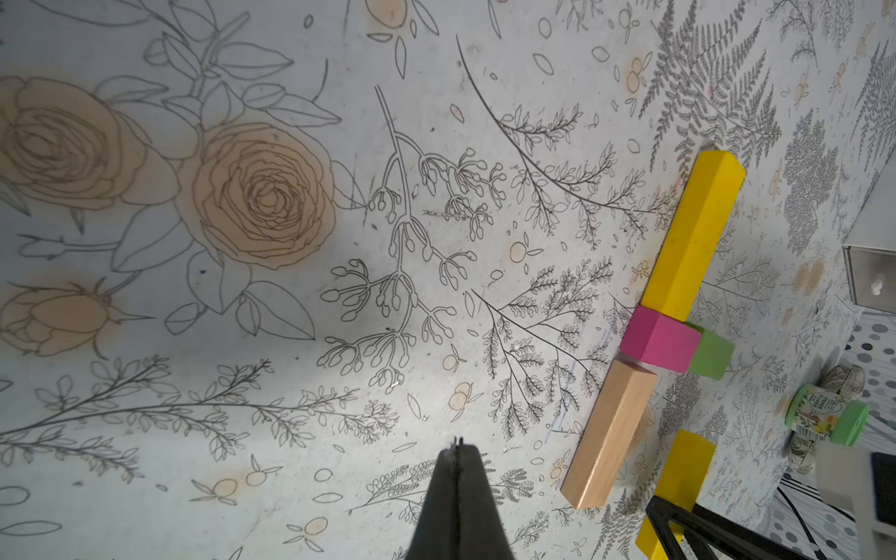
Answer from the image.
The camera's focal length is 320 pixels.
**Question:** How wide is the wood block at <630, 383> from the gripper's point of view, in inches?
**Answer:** About 1.3 inches.

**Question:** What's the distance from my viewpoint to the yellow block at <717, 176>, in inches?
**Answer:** About 7.0 inches.

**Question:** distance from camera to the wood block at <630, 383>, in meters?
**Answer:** About 0.195 meters.

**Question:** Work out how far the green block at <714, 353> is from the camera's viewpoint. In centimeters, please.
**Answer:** About 24.4 centimeters.

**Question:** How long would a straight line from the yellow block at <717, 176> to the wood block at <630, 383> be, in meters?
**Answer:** About 0.123 meters.

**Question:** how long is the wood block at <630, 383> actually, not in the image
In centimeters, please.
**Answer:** About 9.7 centimeters.

